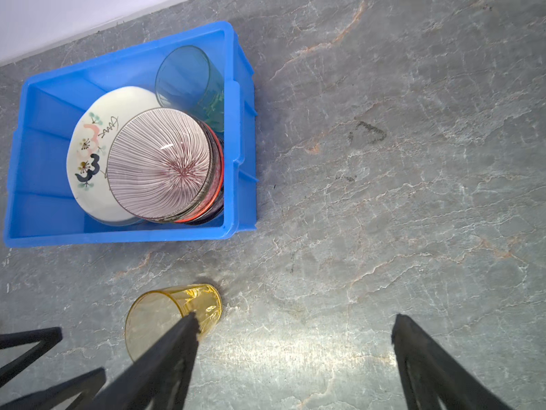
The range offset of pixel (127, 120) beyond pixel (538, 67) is 6 inches.
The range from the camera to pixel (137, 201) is 11 inches.
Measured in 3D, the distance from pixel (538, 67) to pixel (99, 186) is 25 inches.
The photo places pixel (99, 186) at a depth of 16 inches.
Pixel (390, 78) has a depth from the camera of 12 inches.
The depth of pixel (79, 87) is 16 inches.
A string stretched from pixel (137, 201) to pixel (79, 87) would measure 10 inches.
